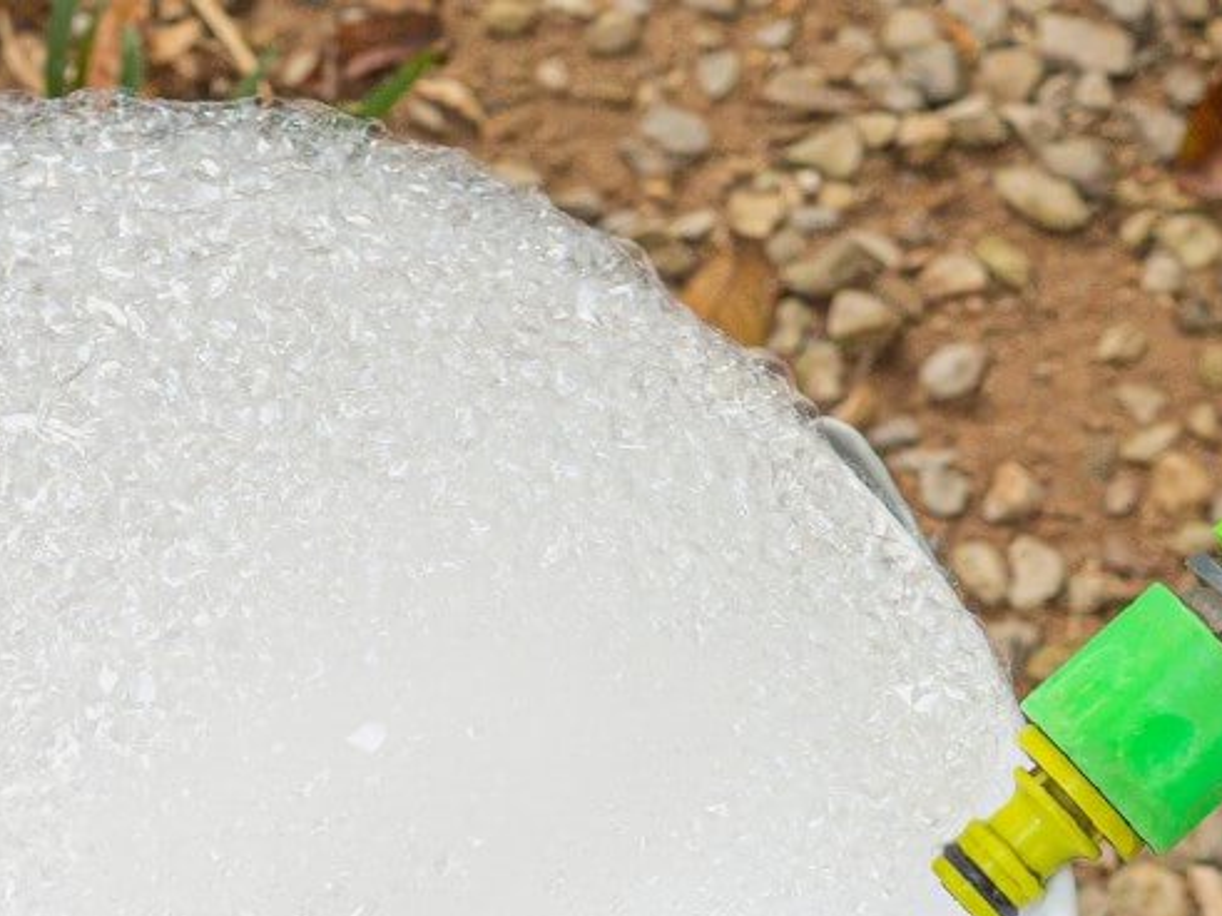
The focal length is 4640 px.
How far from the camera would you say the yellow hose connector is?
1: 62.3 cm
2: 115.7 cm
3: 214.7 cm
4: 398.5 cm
1
